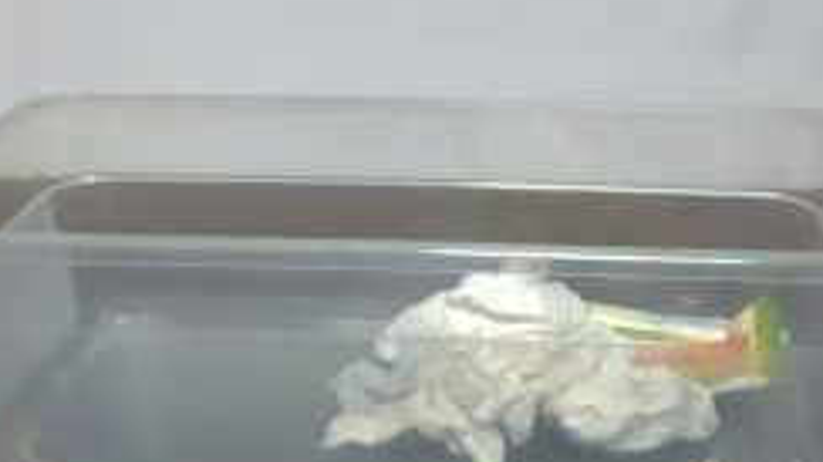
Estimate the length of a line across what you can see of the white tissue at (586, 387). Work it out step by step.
Real size ≈ 10.8 cm
Edge pixels: (373, 352), (713, 409)
Apparent size = √((713 - 373)² + (409 - 352)²) = 345 px
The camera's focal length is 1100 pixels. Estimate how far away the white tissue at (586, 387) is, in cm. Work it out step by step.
Depth = focal length · real size / apparent size = 1100 · 10.8 / 345 = 34.4 cm
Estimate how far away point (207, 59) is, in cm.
58.2
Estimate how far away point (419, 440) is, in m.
0.361
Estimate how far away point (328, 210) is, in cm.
43.6
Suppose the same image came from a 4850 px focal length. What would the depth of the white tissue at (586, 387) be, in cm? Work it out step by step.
Depth = focal length · real size / apparent size = 4850 · 10.8 / 345 = 151.8 cm
